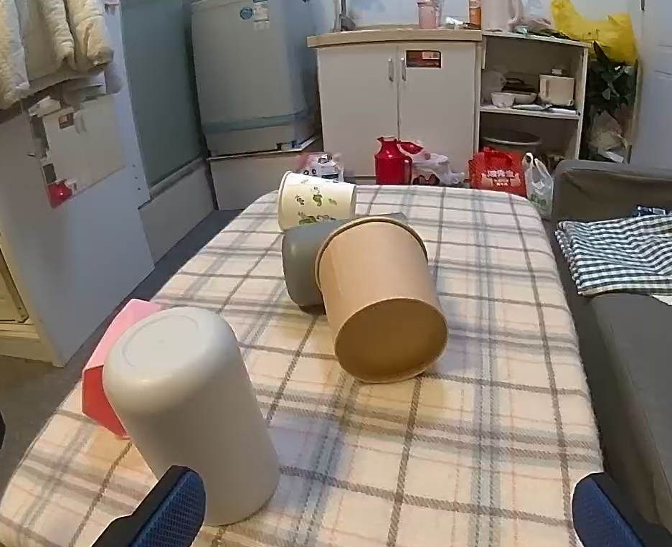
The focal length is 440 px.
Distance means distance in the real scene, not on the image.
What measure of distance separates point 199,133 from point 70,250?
1006 mm

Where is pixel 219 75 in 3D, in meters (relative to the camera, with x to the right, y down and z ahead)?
(-0.554, -0.927, 1.863)

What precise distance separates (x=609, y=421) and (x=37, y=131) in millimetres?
1556

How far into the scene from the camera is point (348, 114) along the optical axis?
192.5cm

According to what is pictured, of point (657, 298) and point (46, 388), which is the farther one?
point (46, 388)

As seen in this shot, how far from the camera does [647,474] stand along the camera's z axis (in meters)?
0.41

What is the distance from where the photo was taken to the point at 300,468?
236mm

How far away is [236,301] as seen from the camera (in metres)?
0.41

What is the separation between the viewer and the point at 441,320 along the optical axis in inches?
10.46

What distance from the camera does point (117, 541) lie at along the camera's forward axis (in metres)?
0.07

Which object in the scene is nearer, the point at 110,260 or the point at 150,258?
the point at 110,260

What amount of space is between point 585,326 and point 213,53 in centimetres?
187.2

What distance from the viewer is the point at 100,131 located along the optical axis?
53.14 inches

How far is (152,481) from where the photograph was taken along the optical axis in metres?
0.24

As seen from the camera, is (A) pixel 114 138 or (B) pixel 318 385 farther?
(A) pixel 114 138

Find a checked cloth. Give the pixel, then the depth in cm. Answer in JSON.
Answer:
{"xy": [671, 258], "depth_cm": 71.4}

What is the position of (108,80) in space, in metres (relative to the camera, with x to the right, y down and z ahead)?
(-0.771, -0.669, 1.252)

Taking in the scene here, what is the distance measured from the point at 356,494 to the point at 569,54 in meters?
2.17
